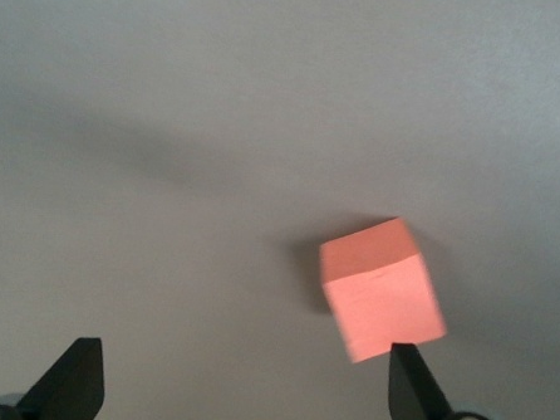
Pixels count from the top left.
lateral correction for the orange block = right
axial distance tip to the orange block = 13.1 centimeters
